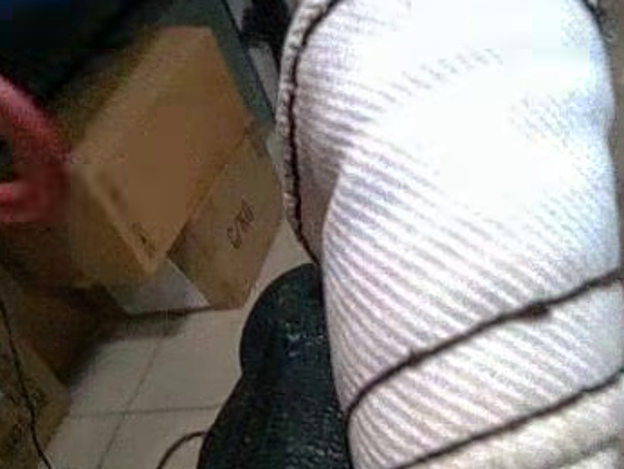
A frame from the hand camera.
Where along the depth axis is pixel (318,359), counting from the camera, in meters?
Around 0.065 m.
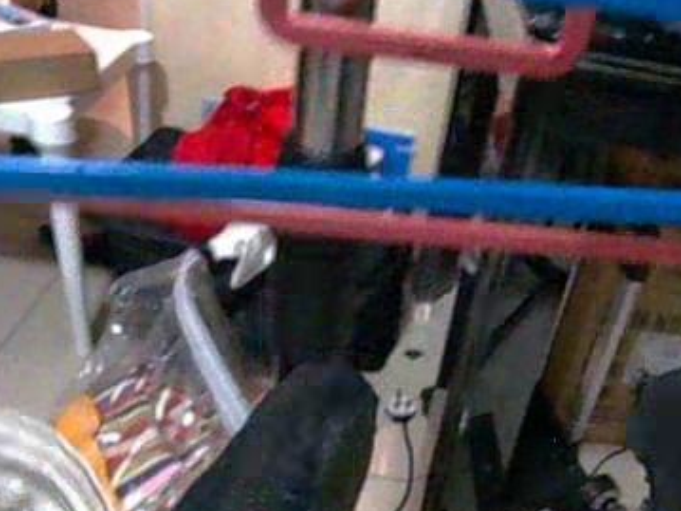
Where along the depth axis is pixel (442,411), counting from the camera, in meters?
Around 0.797 m.
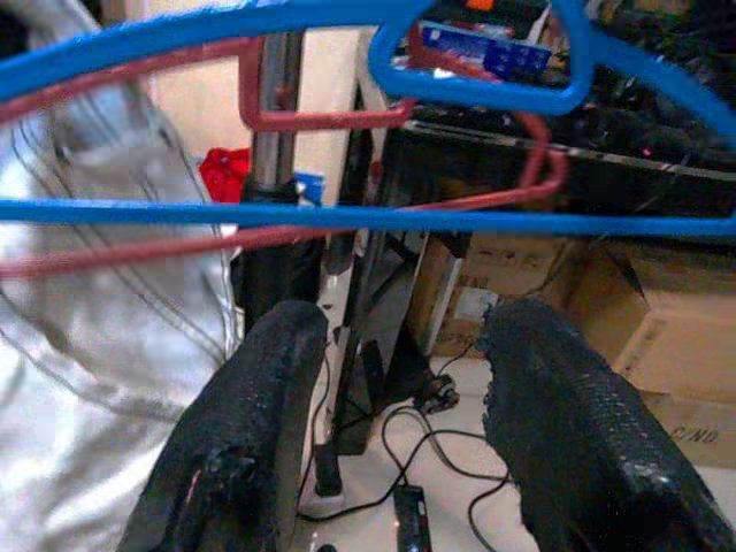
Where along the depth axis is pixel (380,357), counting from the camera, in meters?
Around 0.852 m.
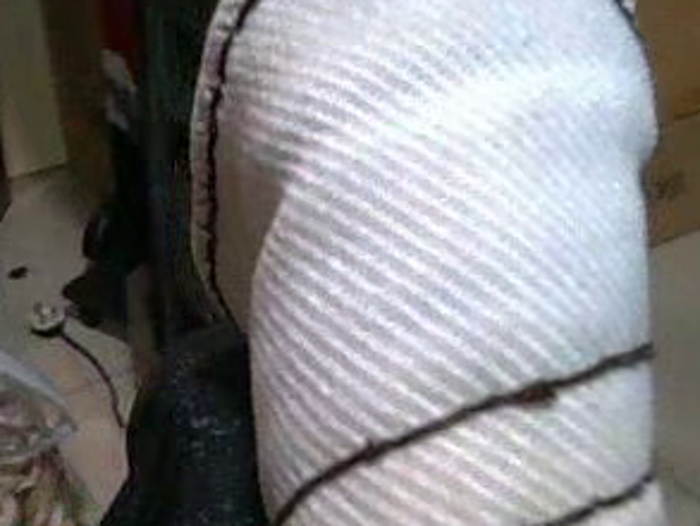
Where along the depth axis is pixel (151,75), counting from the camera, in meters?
Around 0.885 m.
